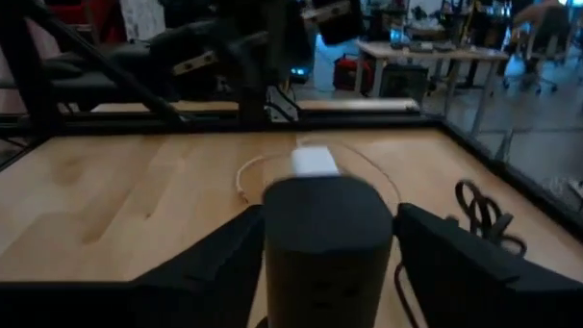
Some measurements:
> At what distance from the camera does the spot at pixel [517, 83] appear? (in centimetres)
426.7 centimetres
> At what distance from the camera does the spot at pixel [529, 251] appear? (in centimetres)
32.2 centimetres
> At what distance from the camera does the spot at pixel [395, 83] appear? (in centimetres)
302.5 centimetres
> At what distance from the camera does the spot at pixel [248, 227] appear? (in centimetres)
8.4 centimetres
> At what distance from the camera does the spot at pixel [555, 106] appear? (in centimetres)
359.5 centimetres
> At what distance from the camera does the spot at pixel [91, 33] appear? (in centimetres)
187.6 centimetres
